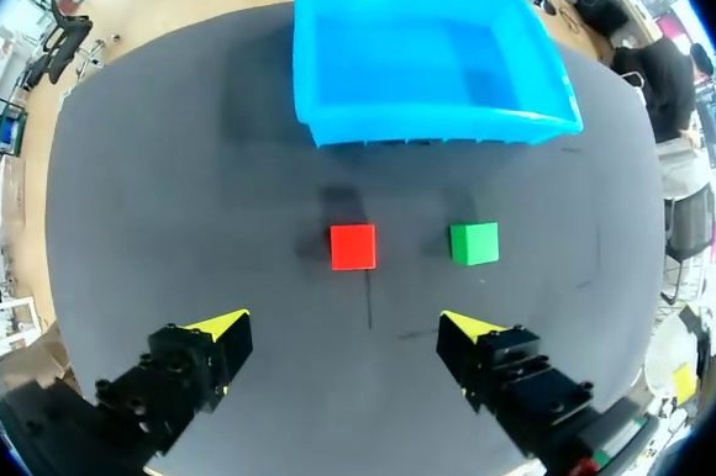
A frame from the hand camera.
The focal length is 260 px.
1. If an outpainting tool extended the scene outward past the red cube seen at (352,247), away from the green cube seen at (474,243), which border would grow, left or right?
Left.
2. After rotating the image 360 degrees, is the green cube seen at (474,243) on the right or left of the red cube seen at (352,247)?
Right.
